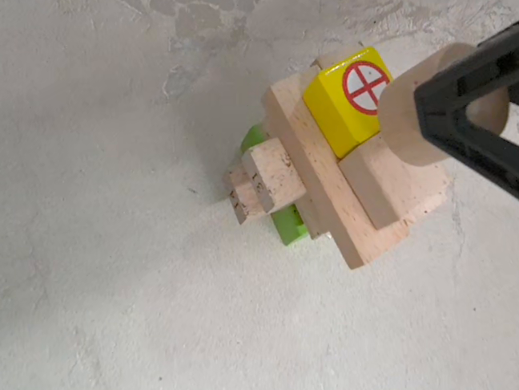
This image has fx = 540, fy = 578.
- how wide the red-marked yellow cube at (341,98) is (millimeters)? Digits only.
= 32
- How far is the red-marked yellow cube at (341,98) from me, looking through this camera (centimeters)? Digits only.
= 19.9
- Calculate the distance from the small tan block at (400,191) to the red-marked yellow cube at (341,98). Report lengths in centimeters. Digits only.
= 3.8
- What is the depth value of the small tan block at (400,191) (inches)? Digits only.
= 7.7
